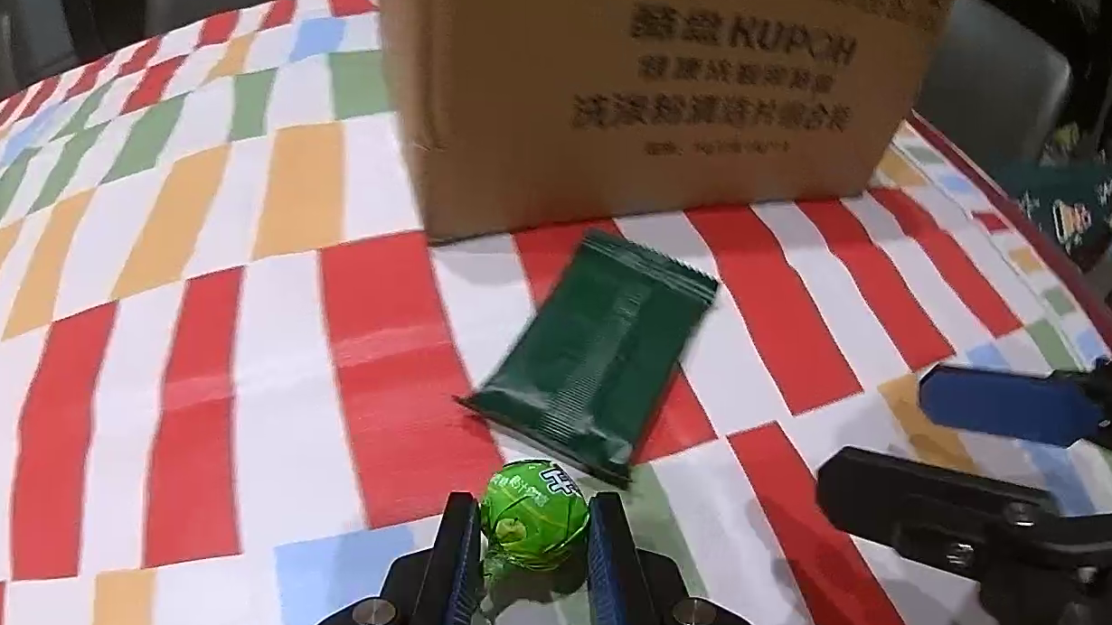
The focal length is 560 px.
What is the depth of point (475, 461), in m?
0.152
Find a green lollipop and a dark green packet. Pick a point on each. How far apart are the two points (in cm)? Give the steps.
Green lollipop: pixel (531, 511), depth: about 11.2 cm
Dark green packet: pixel (581, 385), depth: about 15.8 cm
Difference across the image: about 2.9 cm
Depth difference = 15.8 - 11.2 = 4.6 cm
Straight-line distance = sqrt(difference across the image^2 + depth difference^2) = sqrt(2.9^2 + 4.6^2) = 5.4 cm
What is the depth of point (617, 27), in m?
0.145
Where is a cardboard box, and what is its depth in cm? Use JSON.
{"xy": [617, 26], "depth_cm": 14.5}
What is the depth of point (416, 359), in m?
0.172
